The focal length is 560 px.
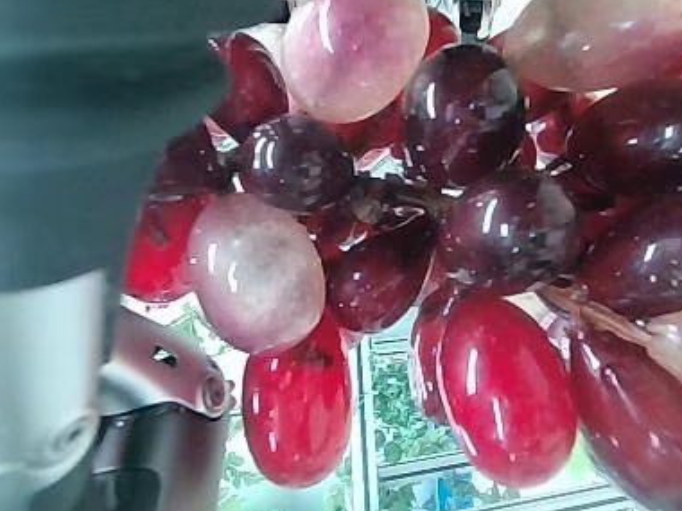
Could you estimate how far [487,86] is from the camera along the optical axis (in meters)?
0.10

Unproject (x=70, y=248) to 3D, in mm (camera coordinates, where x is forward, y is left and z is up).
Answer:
(57, 26, 1)

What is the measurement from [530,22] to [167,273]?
92 mm

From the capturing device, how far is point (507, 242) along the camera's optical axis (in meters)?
0.10

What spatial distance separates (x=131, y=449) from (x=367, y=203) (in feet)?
0.21

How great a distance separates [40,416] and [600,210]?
0.305ft

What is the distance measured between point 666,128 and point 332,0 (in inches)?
2.51

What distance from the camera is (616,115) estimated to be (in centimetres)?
9.7

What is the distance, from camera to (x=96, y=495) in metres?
0.10

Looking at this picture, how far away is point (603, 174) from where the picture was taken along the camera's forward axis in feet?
0.34

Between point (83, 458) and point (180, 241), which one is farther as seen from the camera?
point (180, 241)

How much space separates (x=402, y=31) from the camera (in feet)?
0.34

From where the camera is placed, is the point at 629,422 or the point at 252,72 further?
the point at 252,72

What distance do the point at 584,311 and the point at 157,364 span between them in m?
0.09

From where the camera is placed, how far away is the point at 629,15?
9.3cm

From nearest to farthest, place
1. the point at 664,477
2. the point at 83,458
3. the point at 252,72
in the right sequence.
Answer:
the point at 83,458 < the point at 664,477 < the point at 252,72

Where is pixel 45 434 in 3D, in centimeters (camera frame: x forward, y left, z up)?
(6.8, 3.3, -2.0)

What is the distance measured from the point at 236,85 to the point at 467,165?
0.05 m

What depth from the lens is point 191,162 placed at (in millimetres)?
117

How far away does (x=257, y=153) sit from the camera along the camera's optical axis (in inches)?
4.17

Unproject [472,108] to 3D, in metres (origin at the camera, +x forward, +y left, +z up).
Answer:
(0.098, -0.024, 0.026)

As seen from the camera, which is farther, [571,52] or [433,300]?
[433,300]

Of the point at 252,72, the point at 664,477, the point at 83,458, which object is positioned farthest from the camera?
the point at 252,72
